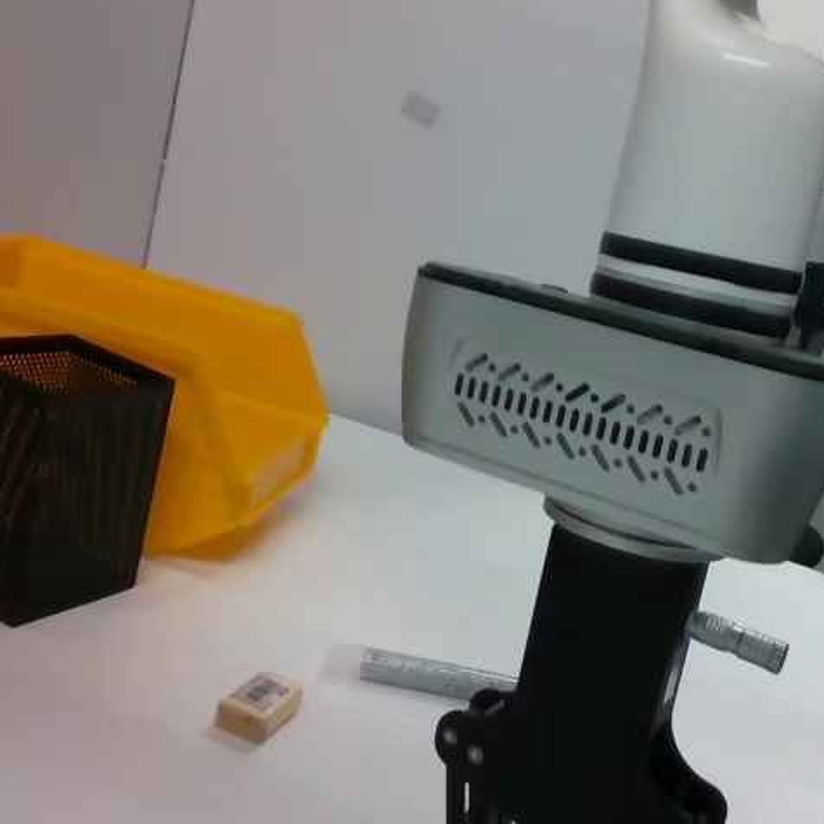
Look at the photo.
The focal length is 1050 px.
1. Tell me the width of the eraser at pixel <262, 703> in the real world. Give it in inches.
Approx. 1.3 in
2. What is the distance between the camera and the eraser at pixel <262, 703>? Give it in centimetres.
Approx. 43.5 cm
